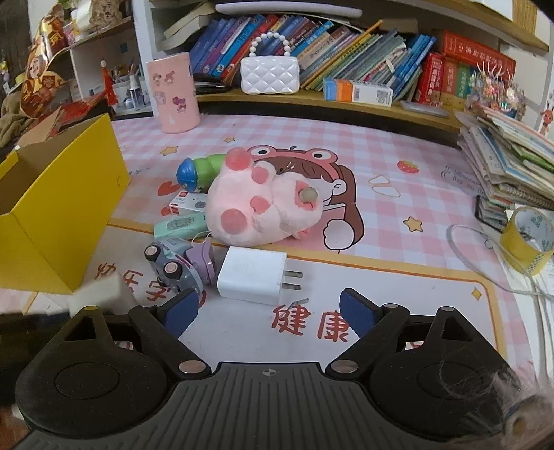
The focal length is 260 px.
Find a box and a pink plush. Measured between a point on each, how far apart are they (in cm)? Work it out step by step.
Box: pixel (62, 186), depth ≈ 19.9 cm
Pink plush: pixel (255, 205), depth ≈ 20.9 cm
Gap across the image ≈ 19.9 cm
Depth gap = 20.9 − 19.9 = 1.0 cm
Distance = √(gap across the image² + depth gap²) = √(19.9² + 1.0²) = 19.9 cm
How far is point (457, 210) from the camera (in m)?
0.279
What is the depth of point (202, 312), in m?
0.204
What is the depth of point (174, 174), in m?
0.359
